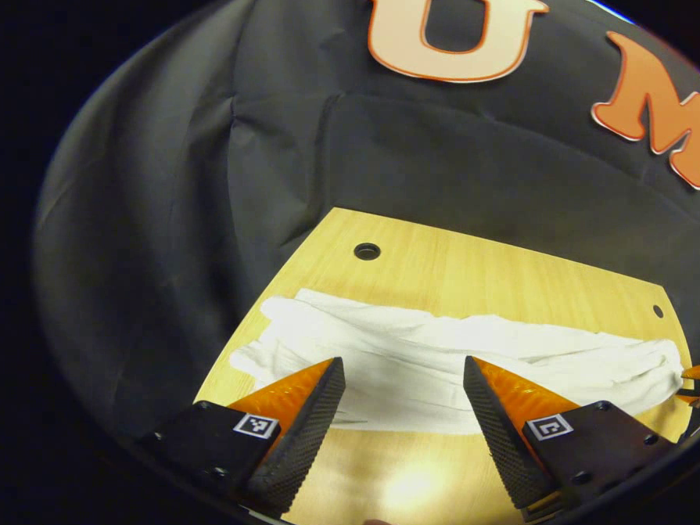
Input: The white trousers near 452,364 closer than the wooden table near 499,278? (yes/no)
Output: Yes
Input: Which is further off, the surface at 197,190 or the surface at 529,97?
Output: surface at 197,190
Input: Give me the depth of the surface at 576,196. Use meters. No need to be exact. Leave out the unit.
Output: 0.32
Input: How far away from the viewer does the surface at 376,366 sit? Use meters. No need to be exact. Leave out the unit.
Output: 0.32
Input: Depth reading at the surface at 397,380? Use meters. No need to be exact. Leave out the unit.
Output: 0.30
